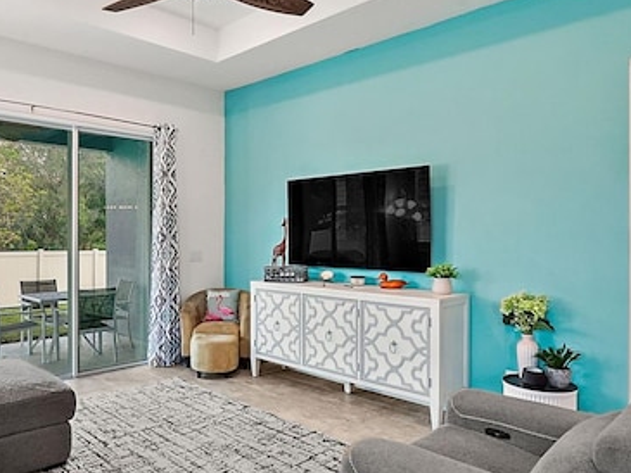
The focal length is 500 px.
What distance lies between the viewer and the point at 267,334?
4.55 meters

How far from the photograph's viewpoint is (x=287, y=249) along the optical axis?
193 inches

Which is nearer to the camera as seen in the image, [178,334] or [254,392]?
[254,392]

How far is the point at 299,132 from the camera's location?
496 centimetres

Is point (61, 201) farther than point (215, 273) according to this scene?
No

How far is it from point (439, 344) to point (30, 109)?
3763 mm

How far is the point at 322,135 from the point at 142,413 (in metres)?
2.91

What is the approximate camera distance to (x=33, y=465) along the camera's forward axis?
243 cm

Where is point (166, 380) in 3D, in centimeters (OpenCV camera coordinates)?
(-136, 131, 436)

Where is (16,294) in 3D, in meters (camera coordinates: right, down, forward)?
(-2.63, 0.51, 3.99)

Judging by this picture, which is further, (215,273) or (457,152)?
(215,273)

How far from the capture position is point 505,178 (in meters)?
3.78

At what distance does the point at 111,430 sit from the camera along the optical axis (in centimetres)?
311

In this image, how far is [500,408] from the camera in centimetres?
217

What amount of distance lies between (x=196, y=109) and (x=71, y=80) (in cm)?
143

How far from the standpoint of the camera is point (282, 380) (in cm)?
460

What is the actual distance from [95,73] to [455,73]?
3.13m

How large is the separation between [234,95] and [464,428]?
173 inches

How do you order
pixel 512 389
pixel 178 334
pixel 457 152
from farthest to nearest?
pixel 178 334
pixel 457 152
pixel 512 389

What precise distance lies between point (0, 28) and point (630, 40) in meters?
4.34

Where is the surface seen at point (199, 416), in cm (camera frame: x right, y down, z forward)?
(-84, 129, 347)

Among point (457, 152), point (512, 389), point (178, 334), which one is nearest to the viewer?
point (512, 389)

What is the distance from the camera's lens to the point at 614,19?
3.37 meters
